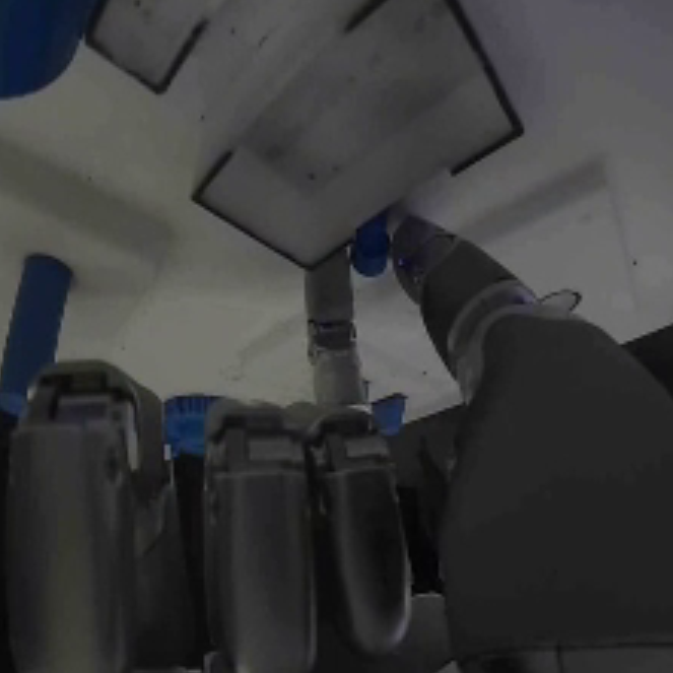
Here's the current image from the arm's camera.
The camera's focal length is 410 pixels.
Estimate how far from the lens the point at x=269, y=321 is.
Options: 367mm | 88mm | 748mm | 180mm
180mm
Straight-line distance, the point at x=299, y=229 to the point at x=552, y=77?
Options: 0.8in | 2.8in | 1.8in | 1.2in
2.8in
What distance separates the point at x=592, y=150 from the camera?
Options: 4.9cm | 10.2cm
10.2cm
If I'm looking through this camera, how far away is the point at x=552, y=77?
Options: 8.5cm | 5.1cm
8.5cm
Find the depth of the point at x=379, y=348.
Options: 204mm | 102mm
204mm
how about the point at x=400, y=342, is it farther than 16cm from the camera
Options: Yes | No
Yes
